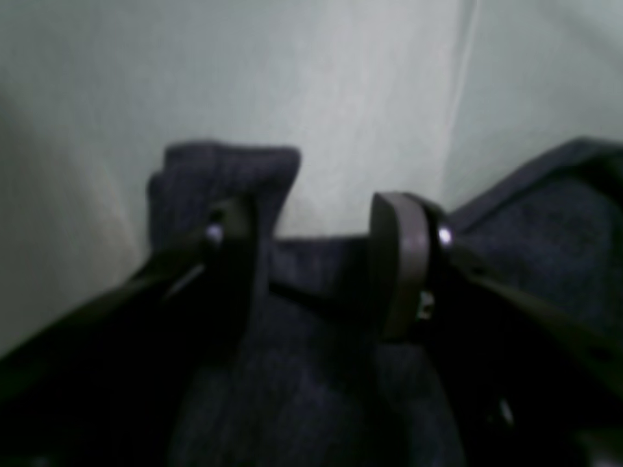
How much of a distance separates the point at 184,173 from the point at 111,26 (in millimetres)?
84

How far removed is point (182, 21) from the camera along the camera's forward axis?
0.162 metres

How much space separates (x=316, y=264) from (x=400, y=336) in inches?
1.63

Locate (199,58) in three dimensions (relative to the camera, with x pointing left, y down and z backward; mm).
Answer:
(50, -79, -159)

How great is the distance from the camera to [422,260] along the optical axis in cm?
9.1

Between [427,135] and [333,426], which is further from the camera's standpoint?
[427,135]

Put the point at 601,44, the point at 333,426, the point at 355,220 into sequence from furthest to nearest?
the point at 601,44 > the point at 355,220 > the point at 333,426

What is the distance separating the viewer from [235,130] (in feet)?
0.504

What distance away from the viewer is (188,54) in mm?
159

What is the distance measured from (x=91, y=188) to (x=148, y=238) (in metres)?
0.031

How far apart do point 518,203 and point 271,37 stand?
13.2 cm

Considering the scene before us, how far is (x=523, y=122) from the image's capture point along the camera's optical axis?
16.9 cm

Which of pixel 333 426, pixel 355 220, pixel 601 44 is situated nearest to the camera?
pixel 333 426

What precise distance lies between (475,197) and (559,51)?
0.107m

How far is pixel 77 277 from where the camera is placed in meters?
0.134

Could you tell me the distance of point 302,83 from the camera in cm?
16.2

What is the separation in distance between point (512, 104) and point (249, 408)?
179 mm

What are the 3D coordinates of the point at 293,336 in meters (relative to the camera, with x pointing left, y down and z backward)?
(0.006, 0.036, -0.124)

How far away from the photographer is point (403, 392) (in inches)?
4.73

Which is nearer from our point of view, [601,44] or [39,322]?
[39,322]

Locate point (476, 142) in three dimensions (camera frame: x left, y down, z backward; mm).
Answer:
(-78, -43, -164)

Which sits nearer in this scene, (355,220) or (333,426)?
(333,426)

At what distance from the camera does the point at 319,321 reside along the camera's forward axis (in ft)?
0.412
